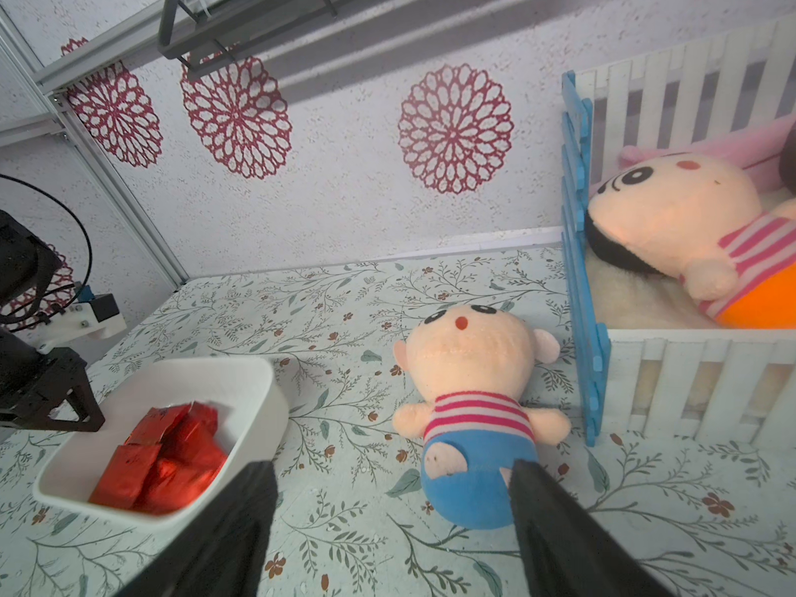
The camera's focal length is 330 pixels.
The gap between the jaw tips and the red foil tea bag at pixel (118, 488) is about forty centimetres.
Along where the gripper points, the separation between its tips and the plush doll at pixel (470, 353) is sixteen centimetres.
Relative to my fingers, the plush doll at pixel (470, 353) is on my right.
